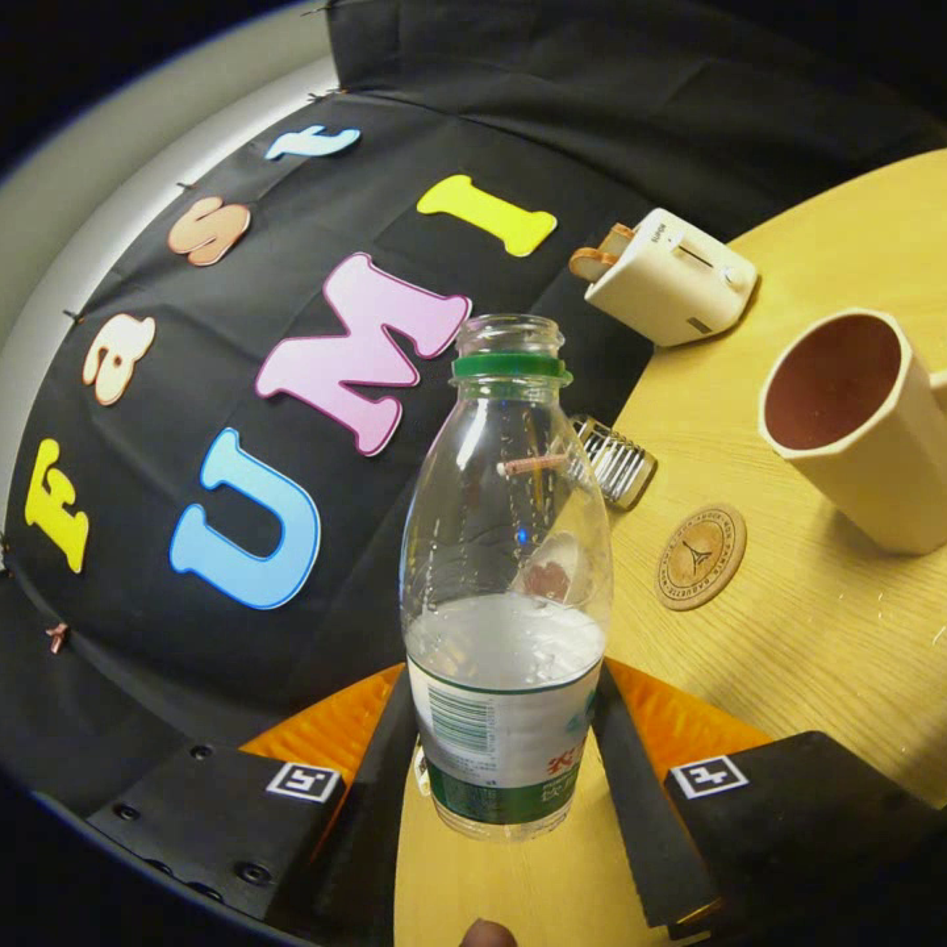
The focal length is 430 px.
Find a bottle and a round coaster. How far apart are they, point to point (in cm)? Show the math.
Bottle: at (507, 579), depth ≈ 10.2 cm
Round coaster: at (700, 557), depth ≈ 30.7 cm
Gap across the image ≈ 14.9 cm
Depth gap = 30.7 − 10.2 = 20.5 cm
Distance = √(gap across the image² + depth gap²) = √(14.9² + 20.5²) = 25.3 cm
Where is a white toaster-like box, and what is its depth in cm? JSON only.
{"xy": [671, 276], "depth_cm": 39.9}
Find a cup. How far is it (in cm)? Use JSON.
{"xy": [875, 428], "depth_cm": 10.3}
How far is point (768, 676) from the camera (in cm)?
18.6
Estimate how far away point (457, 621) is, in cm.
10.2
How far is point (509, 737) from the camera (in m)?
0.100
